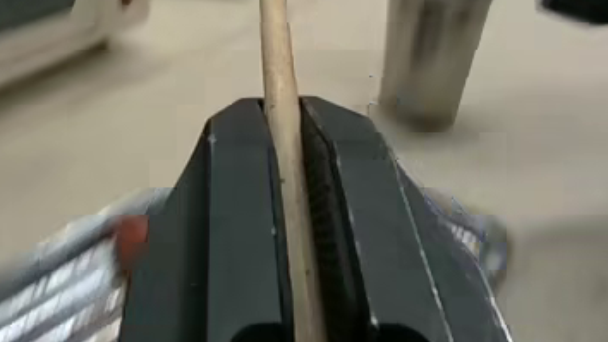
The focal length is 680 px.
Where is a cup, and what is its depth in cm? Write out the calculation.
Position in the image: (440, 7)
Endpoints: (387, 33), (470, 60)
Apparent size = √((470 - 387)² + (60 - 33)²) = 87 px
Actual size ≈ 5.1 cm
Depth = focal length · actual size / apparent size = 680 · 5.1 / 87 = 39.9 cm
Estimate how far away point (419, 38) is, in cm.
38.7
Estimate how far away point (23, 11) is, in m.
0.38
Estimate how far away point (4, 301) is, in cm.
24.7
